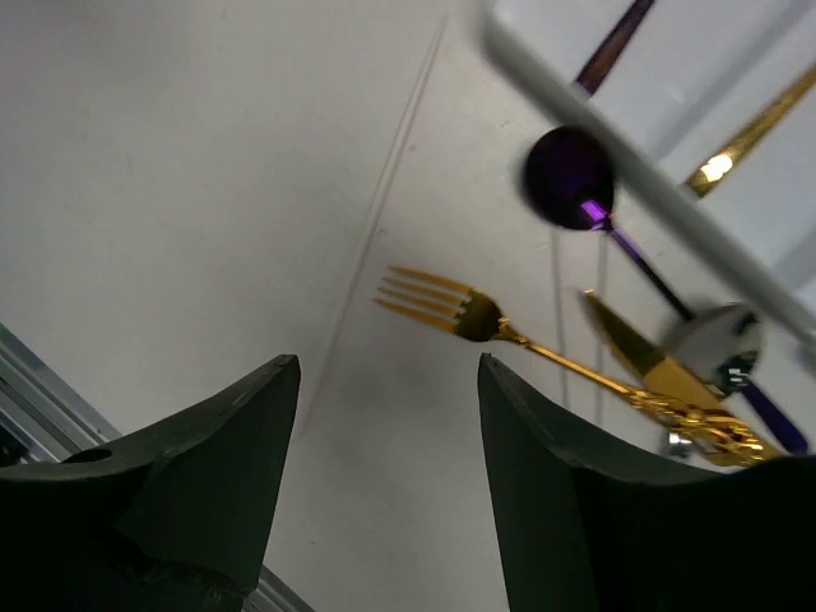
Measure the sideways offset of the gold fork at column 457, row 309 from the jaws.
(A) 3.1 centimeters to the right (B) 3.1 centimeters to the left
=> (A)
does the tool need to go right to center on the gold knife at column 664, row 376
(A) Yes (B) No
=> (A)
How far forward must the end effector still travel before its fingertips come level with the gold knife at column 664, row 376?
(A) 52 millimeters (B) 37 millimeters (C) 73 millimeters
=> (A)
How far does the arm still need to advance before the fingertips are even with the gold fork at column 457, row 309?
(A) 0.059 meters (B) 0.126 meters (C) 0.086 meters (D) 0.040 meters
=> (C)
